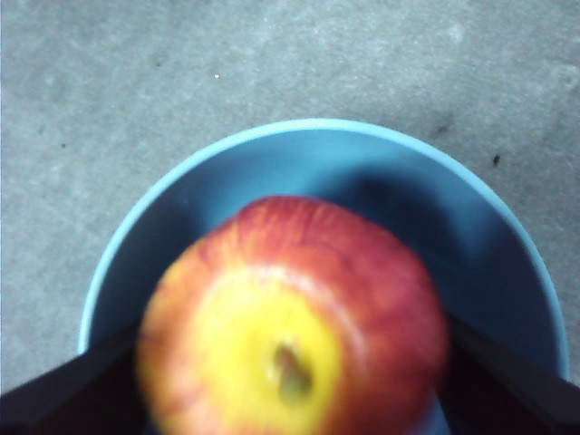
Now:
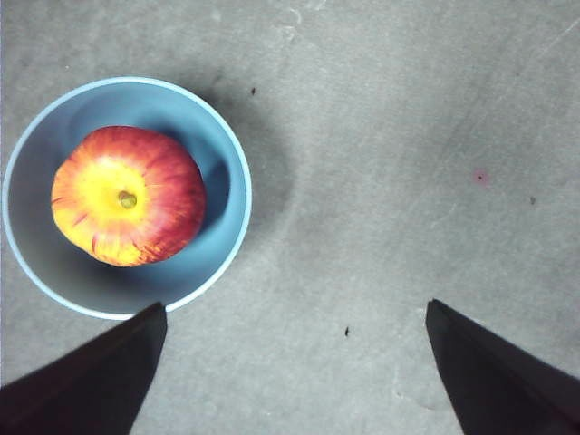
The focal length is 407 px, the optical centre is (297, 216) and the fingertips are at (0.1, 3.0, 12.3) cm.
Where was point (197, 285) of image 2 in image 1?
out of view
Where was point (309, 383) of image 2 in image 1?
out of view
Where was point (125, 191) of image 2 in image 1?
[291, 353]
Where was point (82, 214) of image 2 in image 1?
[193, 389]
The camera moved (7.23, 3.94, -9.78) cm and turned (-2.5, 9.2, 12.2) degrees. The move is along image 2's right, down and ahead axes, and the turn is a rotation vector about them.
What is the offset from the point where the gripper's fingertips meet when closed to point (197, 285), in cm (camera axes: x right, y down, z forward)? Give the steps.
Same point in image 1: out of view, so can't triangulate
Depth ≈ 20.8 cm
Right of the camera = (x - centre x) × depth / focal length = (197 - 297) × 20.8 / 407 = -5.1 cm
Down from the camera = (y - centre y) × depth / focal length = (285 - 216) × 20.8 / 407 = 3.5 cm
From the fingertips = (right, down, depth) - fingertips = (-5.1, 3.5, 20.8) - (0.1, 3.0, 12.3) = (-5.2, 0.5, 8.5) cm
Would closing now pinch that exact spot? no
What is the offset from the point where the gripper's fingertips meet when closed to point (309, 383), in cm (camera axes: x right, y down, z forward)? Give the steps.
Same point in image 1: out of view, so can't triangulate
Depth ≈ 25.3 cm
Right of the camera = (x - centre x) × depth / focal length = (309 - 297) × 25.3 / 407 = 0.7 cm
Down from the camera = (y - centre y) × depth / focal length = (383 - 216) × 25.3 / 407 = 10.4 cm
From the fingertips = (right, down, depth) - fingertips = (0.7, 10.4, 25.3) - (0.1, 3.0, 12.3) = (0.6, 7.4, 13.0) cm
Would closing now pinch that exact spot? no
